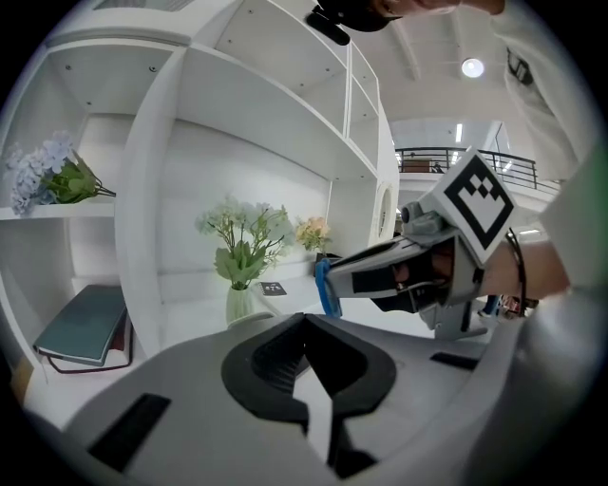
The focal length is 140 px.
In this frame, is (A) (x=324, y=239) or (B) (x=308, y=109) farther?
(A) (x=324, y=239)

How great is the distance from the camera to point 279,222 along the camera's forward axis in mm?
211

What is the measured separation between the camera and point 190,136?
27.7cm

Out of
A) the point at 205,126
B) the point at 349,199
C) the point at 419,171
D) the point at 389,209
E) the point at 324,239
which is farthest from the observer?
the point at 419,171

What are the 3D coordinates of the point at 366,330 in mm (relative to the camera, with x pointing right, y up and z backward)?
(38, -53, -74)

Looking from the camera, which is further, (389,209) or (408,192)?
(408,192)

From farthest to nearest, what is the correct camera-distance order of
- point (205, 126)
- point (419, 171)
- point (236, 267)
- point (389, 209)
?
point (419, 171) > point (389, 209) > point (205, 126) > point (236, 267)

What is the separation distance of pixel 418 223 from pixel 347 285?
0.086 m

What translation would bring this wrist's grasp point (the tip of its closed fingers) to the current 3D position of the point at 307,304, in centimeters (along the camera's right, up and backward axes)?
(0.4, -14.0, -32.1)

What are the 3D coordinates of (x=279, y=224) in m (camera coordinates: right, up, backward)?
(-0.036, 0.028, -0.213)

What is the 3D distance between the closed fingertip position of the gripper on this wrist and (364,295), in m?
0.046

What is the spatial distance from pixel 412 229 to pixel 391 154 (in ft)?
6.746

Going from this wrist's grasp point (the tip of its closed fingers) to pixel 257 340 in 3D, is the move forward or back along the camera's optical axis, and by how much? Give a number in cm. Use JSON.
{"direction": "back", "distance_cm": 4.8}

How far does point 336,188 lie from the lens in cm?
68.8

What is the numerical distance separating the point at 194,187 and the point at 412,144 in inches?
209.99

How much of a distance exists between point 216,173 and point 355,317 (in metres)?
0.615

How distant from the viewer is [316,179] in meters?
0.650

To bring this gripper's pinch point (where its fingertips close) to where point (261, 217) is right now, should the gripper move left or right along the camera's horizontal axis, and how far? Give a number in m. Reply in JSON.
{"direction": "left", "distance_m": 0.063}

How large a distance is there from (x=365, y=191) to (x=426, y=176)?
3863 millimetres

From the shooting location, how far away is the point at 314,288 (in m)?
0.555

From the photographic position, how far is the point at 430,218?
0.092m

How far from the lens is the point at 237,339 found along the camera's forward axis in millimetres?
61

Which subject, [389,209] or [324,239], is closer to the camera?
[324,239]

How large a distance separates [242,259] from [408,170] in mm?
4838

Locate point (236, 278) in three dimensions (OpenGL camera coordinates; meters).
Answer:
(-0.114, -0.060, -0.226)

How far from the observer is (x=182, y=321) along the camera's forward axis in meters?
0.264

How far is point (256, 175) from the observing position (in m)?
0.446
